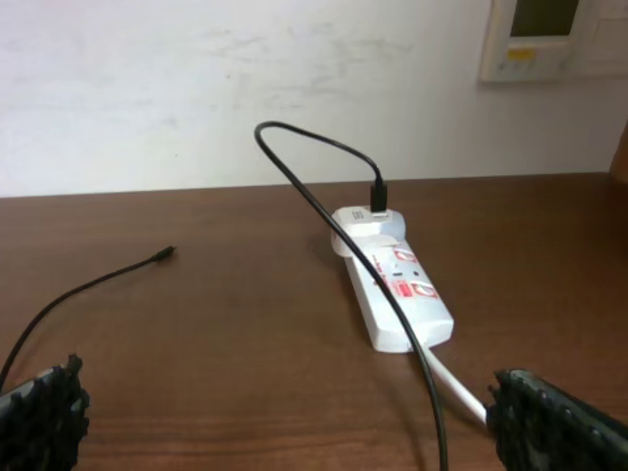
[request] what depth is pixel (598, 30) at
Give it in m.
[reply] I'd estimate 0.560 m.
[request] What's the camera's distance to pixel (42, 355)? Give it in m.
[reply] Pixel (42, 355) sits about 0.322 m away.
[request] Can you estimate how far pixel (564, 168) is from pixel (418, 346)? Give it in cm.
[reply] Roughly 51.0 cm.
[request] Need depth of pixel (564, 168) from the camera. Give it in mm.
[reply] 668 mm.
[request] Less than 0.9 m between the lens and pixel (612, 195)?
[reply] Yes.
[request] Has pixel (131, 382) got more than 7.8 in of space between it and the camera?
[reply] Yes.
